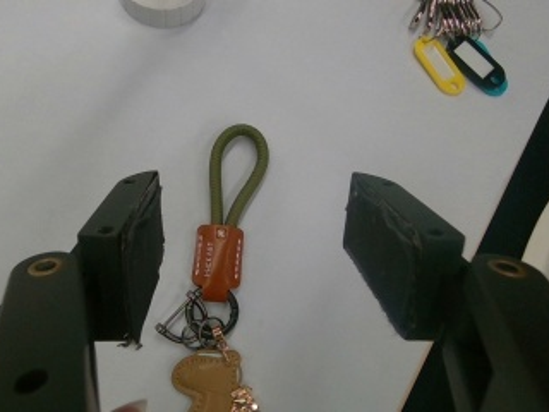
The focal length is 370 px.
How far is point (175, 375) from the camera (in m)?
0.184
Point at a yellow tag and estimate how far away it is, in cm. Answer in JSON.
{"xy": [429, 52], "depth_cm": 26.1}
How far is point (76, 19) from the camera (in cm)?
23.9
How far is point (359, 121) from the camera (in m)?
0.244
